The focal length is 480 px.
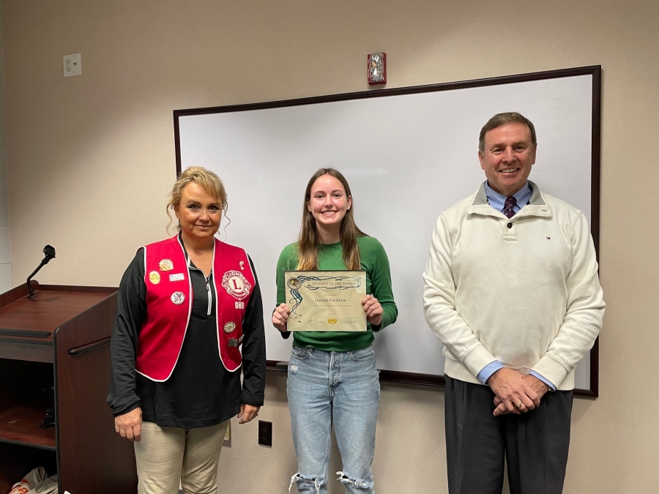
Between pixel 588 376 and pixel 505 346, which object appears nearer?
pixel 505 346

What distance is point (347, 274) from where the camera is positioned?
165 cm

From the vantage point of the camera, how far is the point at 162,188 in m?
2.57

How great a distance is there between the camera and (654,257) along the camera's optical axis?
1791 mm

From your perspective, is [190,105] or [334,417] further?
[190,105]

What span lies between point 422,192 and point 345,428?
100 cm

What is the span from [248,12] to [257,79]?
0.33 meters

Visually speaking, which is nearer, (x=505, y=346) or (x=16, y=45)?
(x=505, y=346)

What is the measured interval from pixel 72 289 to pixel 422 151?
6.64 feet

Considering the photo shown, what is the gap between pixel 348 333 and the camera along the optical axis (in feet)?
5.61

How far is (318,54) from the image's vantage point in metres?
2.20

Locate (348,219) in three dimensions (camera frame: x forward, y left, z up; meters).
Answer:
(1.75, -0.07, 0.10)

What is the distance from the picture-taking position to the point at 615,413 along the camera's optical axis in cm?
186

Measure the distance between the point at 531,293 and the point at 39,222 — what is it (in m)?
2.76

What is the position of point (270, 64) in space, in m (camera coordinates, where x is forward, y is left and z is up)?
(2.29, 0.28, 0.87)

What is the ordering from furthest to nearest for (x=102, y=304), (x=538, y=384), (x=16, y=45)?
(x=16, y=45)
(x=102, y=304)
(x=538, y=384)

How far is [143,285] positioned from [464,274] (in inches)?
41.1

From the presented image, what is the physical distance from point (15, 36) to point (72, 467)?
2.49 metres

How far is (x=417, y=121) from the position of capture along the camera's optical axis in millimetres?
2027

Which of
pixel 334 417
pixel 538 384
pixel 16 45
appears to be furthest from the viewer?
pixel 16 45

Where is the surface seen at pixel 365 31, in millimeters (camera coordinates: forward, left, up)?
(2119, -160, 952)

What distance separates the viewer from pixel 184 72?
2480 mm

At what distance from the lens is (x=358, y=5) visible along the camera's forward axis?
6.98 feet
